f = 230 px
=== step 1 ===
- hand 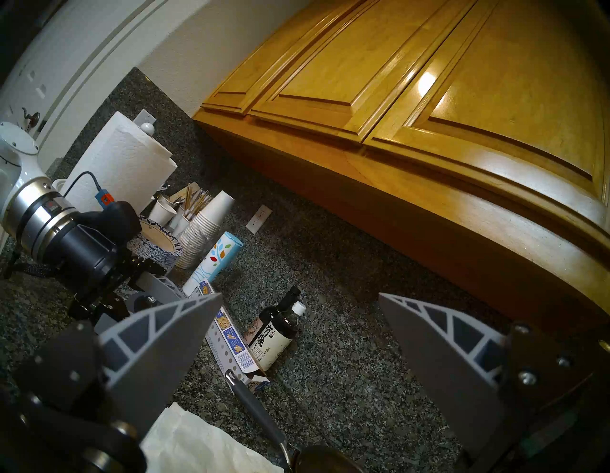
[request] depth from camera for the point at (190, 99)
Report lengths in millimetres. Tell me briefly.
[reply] Roughly 933 mm from the viewpoint.
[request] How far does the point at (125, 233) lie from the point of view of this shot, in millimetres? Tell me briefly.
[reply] Depth: 219 mm.
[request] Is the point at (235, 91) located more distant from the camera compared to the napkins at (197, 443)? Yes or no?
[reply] Yes
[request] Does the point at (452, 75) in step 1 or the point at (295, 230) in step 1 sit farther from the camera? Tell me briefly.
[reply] The point at (295, 230) in step 1 lies farther out.
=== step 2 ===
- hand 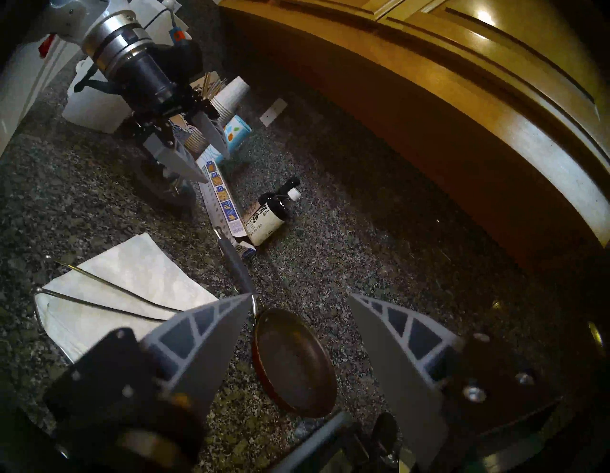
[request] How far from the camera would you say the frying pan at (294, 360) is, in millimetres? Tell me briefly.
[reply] Roughly 432 mm.
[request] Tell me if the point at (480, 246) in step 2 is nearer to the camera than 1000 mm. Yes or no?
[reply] Yes
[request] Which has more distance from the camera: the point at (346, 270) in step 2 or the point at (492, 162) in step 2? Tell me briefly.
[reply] My answer is the point at (346, 270) in step 2.
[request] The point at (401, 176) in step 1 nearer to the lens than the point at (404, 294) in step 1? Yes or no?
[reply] Yes
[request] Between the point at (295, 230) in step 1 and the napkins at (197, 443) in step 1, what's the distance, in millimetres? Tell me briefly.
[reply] They're about 617 mm apart.
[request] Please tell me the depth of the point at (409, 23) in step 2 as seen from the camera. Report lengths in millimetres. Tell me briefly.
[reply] Depth: 283 mm.
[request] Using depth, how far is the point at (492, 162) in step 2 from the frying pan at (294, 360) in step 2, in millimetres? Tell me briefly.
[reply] 460 mm or so.
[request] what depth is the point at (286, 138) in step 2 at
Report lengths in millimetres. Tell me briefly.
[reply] It's about 770 mm away.
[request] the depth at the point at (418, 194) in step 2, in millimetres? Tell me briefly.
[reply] About 519 mm from the camera.
